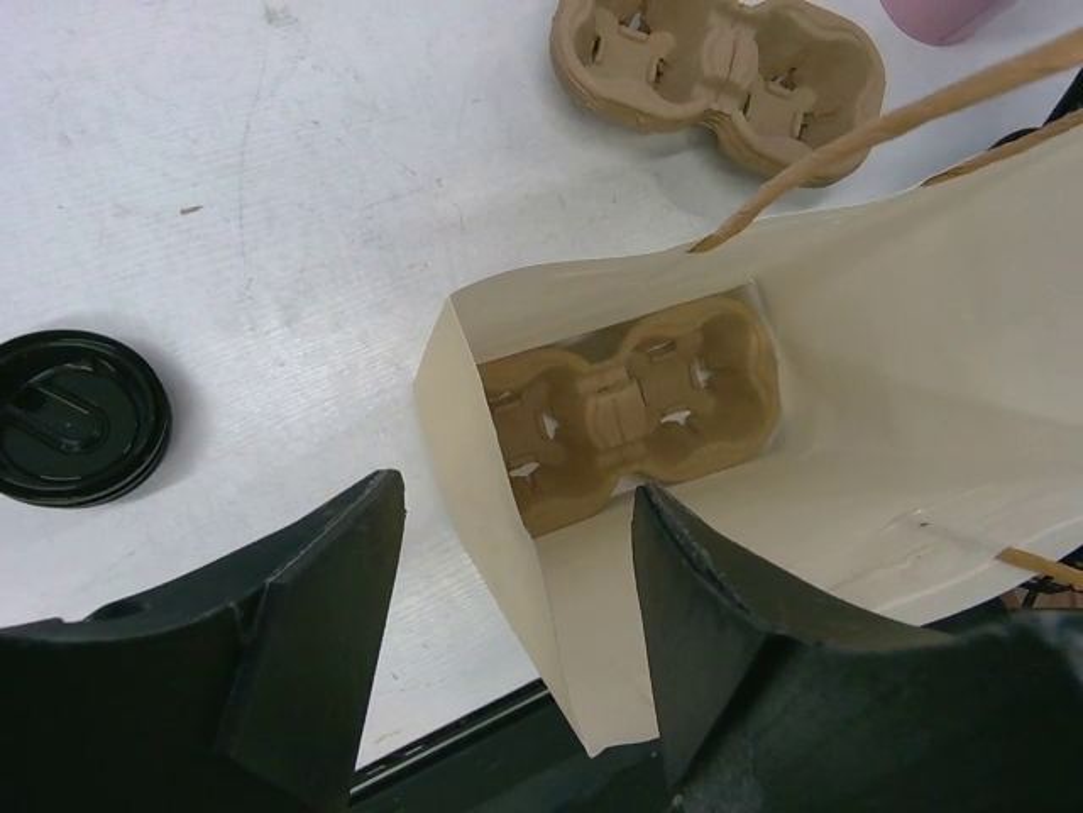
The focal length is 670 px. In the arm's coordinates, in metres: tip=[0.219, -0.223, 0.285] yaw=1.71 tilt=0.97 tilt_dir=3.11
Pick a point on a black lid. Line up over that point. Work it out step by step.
Black lid: pixel (85, 407)
Going straight down, the gripper lands at: (430, 467)
Gap right in the image ~ -0.184 m
Gap up in the image ~ 0.031 m
Image right, in the arm's axes = (cos(yaw), sin(yaw)) = (cos(1.71), sin(1.71)) = (-0.139, 0.990)
Image up, in the arm's axes = (-sin(yaw), cos(yaw)) = (-0.990, -0.139)
Move = gap right * image right + gap up * image up = -0.184 * (-0.139, 0.990) + 0.031 * (-0.990, -0.139) = (-0.005, -0.186) m
New position = tip + move = (0.219, -0.223) + (-0.005, -0.186) = (0.214, -0.409) m
Distance to move = sqrt((-0.005)**2 + (-0.186)**2) = 0.186 m
Lined up to begin with (within 0.02 m)? 0.186 >= 0.02, so no
